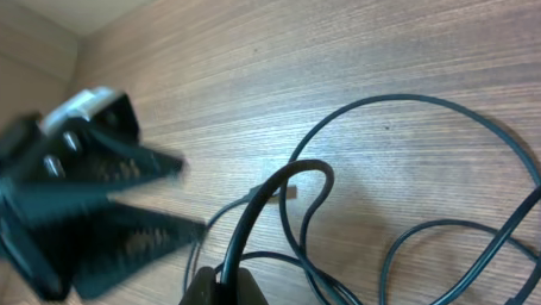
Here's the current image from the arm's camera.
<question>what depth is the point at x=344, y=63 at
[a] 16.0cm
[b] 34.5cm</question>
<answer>b</answer>
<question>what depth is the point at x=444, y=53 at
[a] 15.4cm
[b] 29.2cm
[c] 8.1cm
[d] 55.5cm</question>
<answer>b</answer>
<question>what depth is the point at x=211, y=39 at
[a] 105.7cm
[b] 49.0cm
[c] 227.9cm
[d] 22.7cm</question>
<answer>b</answer>
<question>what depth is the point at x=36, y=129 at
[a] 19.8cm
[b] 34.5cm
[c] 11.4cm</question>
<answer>a</answer>
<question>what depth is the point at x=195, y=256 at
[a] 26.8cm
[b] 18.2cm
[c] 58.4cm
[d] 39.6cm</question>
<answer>d</answer>
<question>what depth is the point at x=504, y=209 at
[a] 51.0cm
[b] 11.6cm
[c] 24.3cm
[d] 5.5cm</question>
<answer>c</answer>
